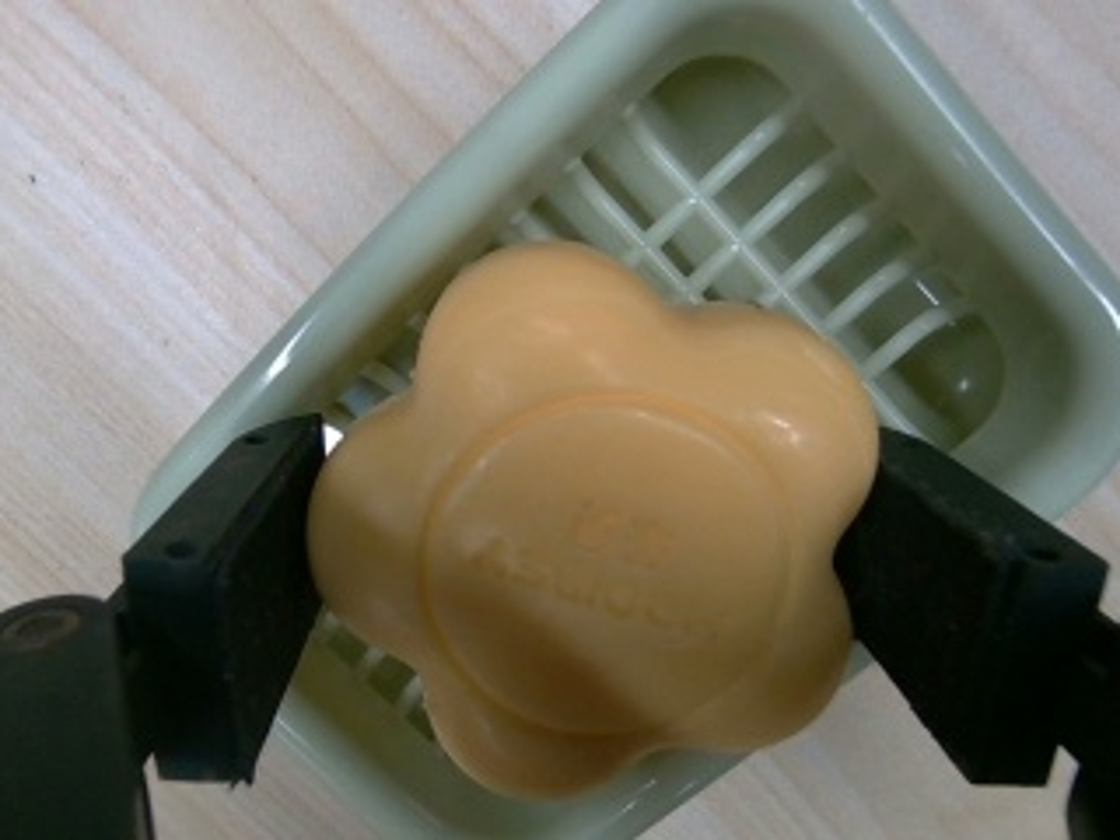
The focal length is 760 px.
narrower than 1 inch, the orange flower-shaped soap bar seen at 586,505? Format: JSON
Answer:
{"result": false}
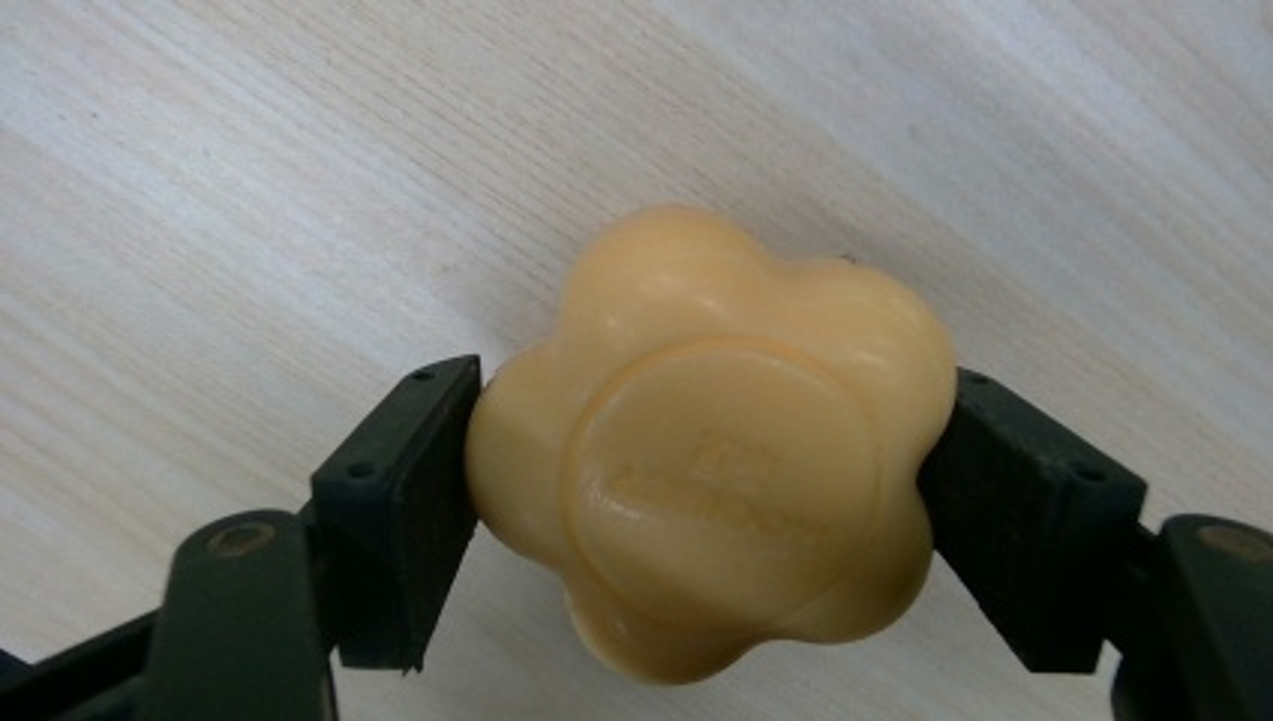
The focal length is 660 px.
narrower than 1 inch, the yellow-orange soap bar seen at 704,434? Format: JSON
Answer:
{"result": false}
